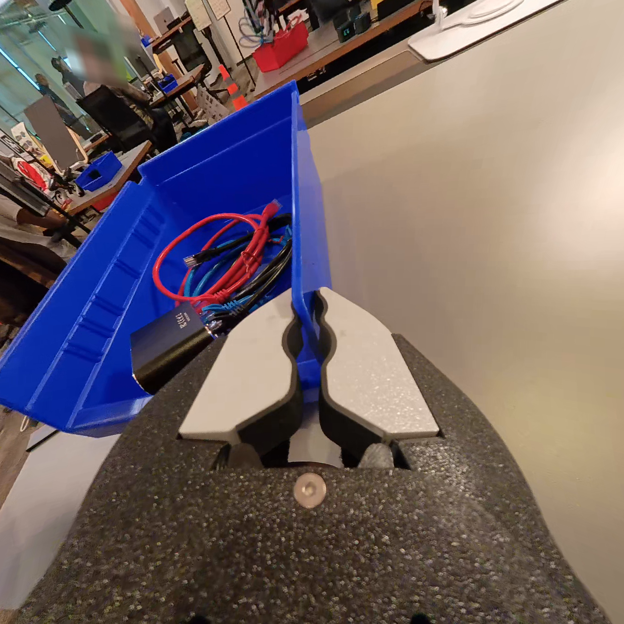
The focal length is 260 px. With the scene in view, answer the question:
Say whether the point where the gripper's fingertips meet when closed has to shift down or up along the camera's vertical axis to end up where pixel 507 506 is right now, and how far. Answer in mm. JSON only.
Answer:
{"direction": "down", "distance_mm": 48}

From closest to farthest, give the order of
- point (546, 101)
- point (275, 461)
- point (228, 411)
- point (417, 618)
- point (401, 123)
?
1. point (417, 618)
2. point (228, 411)
3. point (275, 461)
4. point (546, 101)
5. point (401, 123)

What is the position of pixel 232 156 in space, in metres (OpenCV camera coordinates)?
(-0.093, -0.184, 0.309)

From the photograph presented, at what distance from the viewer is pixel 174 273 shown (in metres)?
0.31

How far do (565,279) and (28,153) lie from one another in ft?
12.89

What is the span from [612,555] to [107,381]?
30.7 centimetres

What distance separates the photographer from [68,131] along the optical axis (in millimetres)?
1967

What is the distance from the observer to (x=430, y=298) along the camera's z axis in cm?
19.1

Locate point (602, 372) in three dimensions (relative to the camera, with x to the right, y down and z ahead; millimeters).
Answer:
(147, 31, 132)

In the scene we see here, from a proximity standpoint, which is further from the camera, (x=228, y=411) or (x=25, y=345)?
(x=25, y=345)

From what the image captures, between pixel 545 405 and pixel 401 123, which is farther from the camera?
pixel 401 123

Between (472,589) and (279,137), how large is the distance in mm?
355

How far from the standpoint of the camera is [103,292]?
9.35 inches

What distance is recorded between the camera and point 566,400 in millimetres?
132

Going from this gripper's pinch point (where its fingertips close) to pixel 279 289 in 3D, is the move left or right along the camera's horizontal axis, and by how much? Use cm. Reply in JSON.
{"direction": "left", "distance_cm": 3.0}

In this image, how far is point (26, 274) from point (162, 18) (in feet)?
17.03

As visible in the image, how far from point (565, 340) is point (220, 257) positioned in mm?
320

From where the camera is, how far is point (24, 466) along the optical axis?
10.28 inches

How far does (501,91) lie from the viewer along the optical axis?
0.959 feet

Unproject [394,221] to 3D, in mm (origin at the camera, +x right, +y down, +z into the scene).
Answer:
(78, -86, 248)

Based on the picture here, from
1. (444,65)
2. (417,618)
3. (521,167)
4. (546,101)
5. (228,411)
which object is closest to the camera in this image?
(417,618)

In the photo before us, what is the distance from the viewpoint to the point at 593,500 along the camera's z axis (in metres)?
0.11

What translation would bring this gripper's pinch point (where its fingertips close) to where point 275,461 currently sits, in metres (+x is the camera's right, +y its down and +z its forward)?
(-0.023, 0.106, 0.025)

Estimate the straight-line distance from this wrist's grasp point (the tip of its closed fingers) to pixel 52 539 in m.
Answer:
0.28

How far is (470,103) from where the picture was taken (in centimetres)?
30.3

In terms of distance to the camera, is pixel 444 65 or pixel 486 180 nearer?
pixel 486 180
